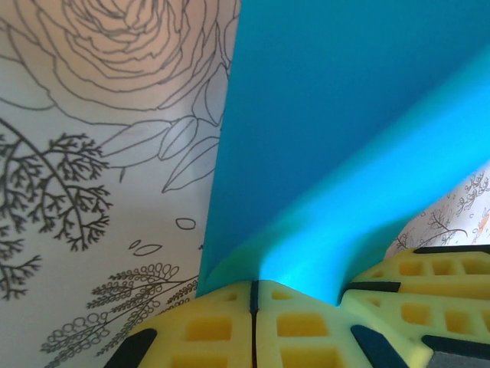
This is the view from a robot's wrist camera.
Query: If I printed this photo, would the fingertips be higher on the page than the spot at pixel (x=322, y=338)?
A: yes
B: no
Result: A: yes
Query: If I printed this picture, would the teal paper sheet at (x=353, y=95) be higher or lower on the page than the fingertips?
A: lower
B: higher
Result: B: higher
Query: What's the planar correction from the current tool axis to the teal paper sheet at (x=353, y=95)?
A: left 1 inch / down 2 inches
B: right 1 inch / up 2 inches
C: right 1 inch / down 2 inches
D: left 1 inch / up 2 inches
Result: B: right 1 inch / up 2 inches
